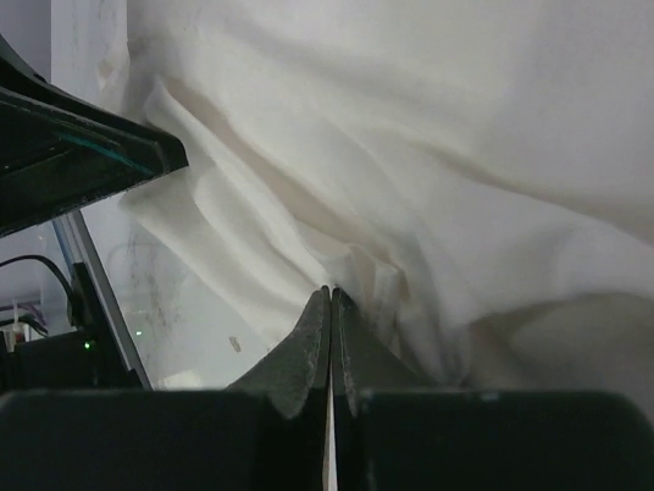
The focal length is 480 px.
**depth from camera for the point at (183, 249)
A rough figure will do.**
The camera depth at the point at (183, 249) is 25 cm.

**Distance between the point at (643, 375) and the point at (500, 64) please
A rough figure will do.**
The point at (500, 64) lies at a distance from the point at (643, 375) of about 7 cm.

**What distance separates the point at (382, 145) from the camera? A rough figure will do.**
Along the camera's viewing axis, the point at (382, 145) is 13 cm out.

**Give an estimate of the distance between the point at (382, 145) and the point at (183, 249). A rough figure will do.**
The distance from the point at (382, 145) to the point at (183, 249) is 15 cm.

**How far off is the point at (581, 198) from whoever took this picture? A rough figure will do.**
The camera sees the point at (581, 198) at a depth of 9 cm.

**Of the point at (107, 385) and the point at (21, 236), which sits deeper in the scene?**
Checking the point at (107, 385) against the point at (21, 236), the farther from the camera turns out to be the point at (21, 236).

